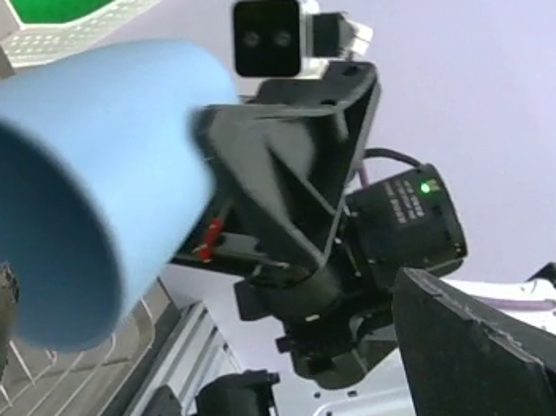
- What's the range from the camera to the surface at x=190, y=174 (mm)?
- 177 mm
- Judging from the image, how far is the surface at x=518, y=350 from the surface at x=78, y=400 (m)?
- 0.511 m
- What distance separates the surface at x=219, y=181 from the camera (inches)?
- 8.0 in
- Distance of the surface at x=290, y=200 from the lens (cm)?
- 23.6 cm
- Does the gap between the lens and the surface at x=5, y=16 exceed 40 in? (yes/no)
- No
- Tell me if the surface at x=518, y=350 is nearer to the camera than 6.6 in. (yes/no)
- Yes
